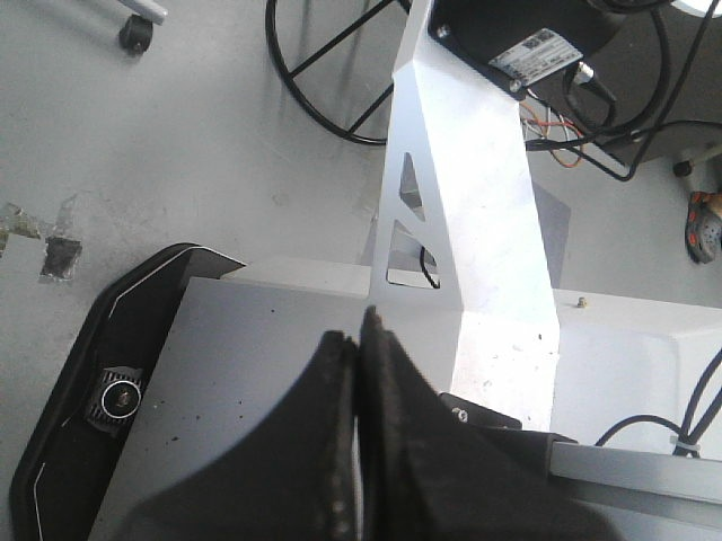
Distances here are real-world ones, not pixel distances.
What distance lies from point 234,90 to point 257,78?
7.0 centimetres

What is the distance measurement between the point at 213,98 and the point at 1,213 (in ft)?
1.483

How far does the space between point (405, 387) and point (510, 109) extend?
385mm

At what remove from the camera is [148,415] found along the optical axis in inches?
30.73

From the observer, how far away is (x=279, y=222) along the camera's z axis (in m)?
1.185

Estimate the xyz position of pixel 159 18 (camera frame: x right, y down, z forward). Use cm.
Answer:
(-38.1, -42.8, 105.1)

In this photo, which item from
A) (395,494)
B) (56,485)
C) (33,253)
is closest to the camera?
(395,494)

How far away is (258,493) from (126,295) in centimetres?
86.6

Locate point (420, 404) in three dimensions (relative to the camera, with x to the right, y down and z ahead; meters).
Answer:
(0.009, 0.026, 0.090)

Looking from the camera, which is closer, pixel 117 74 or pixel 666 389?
pixel 666 389

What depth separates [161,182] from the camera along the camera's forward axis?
3.455 feet

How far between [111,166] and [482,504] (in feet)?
3.491

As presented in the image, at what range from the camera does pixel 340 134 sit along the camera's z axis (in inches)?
51.61

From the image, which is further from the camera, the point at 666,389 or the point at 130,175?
the point at 130,175

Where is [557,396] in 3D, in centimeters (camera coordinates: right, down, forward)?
(19.3, 14.8, 54.8)

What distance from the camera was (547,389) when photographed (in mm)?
518

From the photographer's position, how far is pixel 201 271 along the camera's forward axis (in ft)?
3.051

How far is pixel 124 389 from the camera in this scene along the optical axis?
32.04 inches

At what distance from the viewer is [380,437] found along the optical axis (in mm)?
85

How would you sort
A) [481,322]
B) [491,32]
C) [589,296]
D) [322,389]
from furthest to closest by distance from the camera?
1. [589,296]
2. [481,322]
3. [491,32]
4. [322,389]

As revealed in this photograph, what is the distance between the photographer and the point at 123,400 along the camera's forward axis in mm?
813

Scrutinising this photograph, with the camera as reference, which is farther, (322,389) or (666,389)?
(666,389)

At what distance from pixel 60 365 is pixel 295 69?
78.7cm
